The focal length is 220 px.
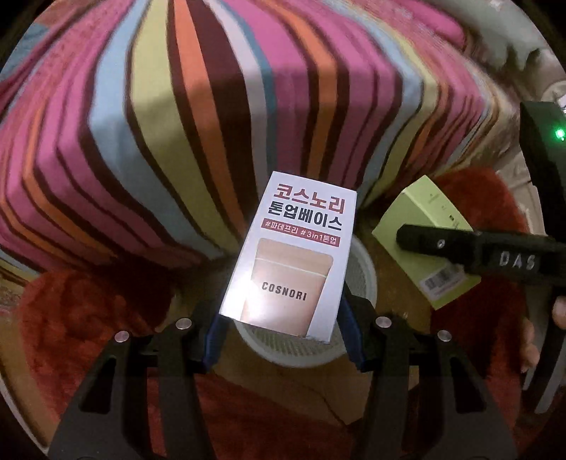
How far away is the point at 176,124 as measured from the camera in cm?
12.3

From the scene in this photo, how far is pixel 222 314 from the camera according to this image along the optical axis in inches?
3.20

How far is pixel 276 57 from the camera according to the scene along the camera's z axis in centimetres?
11.9

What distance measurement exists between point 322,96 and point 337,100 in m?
0.01

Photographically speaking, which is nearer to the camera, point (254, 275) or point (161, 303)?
point (254, 275)

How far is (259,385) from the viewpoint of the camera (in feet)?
1.57

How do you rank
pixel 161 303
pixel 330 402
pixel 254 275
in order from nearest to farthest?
pixel 254 275 < pixel 161 303 < pixel 330 402

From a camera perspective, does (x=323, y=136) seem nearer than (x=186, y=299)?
Yes

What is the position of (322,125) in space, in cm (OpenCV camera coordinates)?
(3.4, -9.0, 16.9)

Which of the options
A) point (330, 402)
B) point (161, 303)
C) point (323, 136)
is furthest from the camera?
point (330, 402)

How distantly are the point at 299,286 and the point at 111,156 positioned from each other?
0.15 metres

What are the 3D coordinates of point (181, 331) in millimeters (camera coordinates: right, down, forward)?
(-38, 38, 69)

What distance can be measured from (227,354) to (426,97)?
65.3cm

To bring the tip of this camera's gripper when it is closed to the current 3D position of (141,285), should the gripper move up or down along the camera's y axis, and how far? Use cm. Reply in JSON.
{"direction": "down", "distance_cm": 4.8}

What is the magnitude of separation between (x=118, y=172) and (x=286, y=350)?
35.7 centimetres

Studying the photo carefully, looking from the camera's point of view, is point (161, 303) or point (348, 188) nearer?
point (348, 188)

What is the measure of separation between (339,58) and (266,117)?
0.08m

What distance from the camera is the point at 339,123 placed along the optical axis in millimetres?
171

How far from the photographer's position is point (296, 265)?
0.09 metres

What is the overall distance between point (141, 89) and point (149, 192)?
9.0 centimetres

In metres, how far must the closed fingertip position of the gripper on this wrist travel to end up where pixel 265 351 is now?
0.23

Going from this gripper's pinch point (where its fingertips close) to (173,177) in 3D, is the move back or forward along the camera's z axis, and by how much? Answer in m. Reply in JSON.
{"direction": "forward", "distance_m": 0.031}

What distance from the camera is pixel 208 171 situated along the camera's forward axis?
6.85 inches

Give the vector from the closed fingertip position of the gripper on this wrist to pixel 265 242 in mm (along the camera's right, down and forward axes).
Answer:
(-7, -29, -37)

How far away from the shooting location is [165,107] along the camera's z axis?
0.11 m

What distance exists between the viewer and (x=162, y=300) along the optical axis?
34.3cm

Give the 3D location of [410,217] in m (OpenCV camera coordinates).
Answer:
(0.082, -0.008, 0.121)
